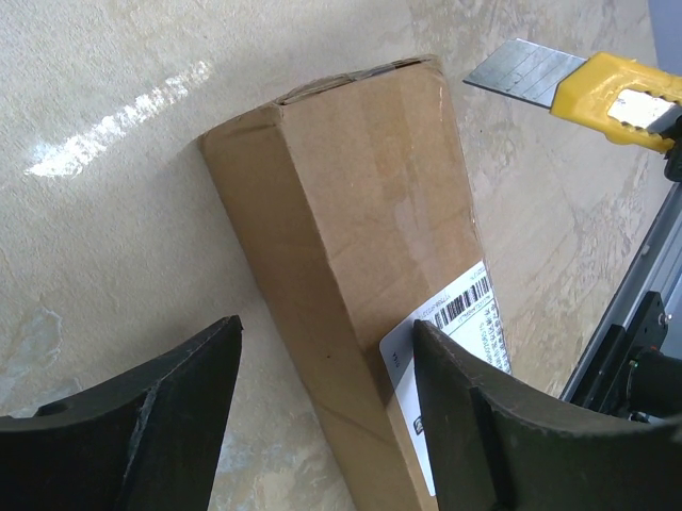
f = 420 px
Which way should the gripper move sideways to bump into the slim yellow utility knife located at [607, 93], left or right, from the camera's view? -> right
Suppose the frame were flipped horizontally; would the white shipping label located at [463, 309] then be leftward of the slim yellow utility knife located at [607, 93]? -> no
